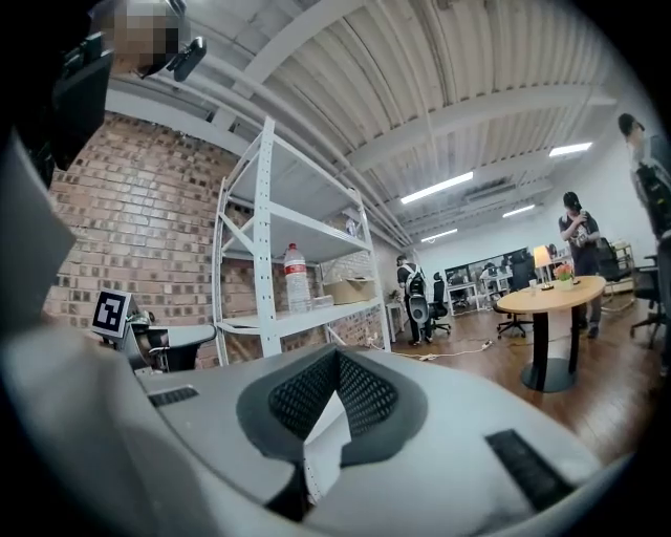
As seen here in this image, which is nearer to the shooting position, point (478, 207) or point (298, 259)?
point (298, 259)

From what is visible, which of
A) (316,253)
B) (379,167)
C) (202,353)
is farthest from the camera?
(379,167)

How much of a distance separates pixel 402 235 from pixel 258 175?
462.8 centimetres

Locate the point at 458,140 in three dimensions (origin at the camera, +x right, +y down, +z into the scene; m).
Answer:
(1.859, -1.874, 1.671)

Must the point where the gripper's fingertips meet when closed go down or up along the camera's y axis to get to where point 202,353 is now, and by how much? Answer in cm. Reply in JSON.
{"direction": "down", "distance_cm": 45.1}

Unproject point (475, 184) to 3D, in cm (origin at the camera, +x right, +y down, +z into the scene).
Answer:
(293.3, -167.0, 248.6)

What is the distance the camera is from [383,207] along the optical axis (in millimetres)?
2870

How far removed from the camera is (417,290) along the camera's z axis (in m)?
2.471

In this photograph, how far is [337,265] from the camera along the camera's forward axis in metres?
2.003

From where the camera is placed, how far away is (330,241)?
1001 millimetres

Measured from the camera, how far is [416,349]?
2175mm

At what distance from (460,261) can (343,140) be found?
5.072 metres

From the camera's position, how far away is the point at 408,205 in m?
3.208

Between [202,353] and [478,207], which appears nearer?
[202,353]

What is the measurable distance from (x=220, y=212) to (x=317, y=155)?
1.313 m

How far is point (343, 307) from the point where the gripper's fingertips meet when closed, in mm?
657

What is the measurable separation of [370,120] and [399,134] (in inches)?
16.09

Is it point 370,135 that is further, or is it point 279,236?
point 370,135

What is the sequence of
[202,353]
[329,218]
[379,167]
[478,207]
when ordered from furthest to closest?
[478,207]
[379,167]
[329,218]
[202,353]

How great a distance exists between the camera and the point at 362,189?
271.2cm

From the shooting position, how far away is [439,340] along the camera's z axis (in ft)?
7.449

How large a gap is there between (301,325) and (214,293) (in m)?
0.623

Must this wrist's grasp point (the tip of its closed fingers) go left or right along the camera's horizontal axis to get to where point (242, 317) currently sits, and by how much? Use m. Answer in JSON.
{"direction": "left", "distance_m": 0.563}

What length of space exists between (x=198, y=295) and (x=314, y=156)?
74.87 inches

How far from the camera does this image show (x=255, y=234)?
0.483 metres

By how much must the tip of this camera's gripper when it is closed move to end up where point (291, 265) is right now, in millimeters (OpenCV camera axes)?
(-191, -41, 584)

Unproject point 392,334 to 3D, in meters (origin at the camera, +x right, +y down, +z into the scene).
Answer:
(1.088, 1.371, 2.817)
